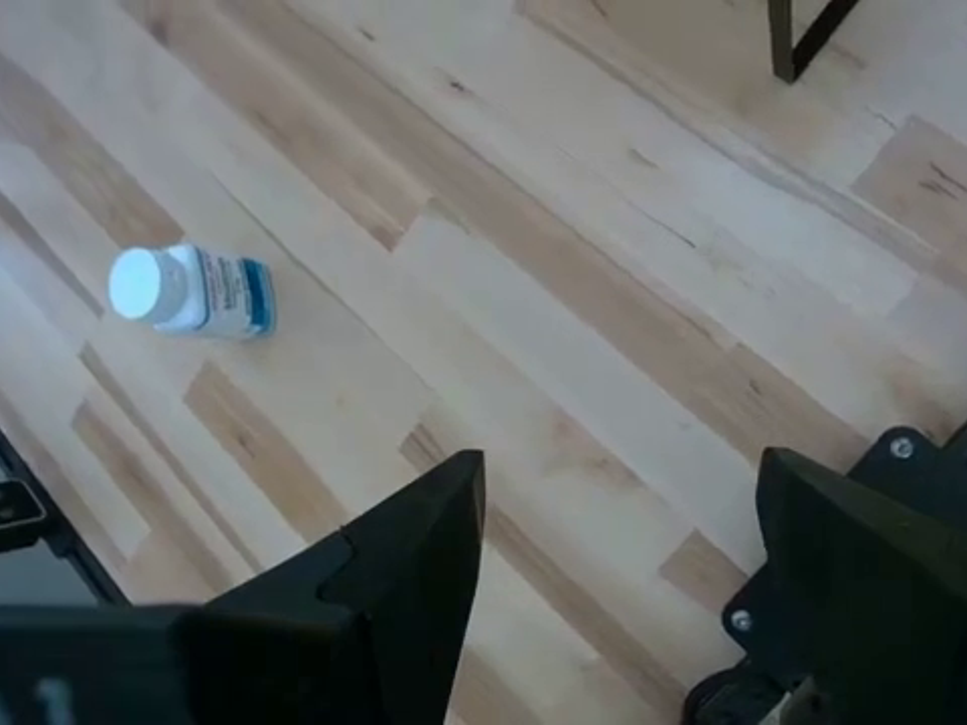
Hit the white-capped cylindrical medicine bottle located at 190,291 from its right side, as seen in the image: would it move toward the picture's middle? no
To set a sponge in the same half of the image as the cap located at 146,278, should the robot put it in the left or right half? left
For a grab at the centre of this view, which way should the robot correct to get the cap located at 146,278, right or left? left
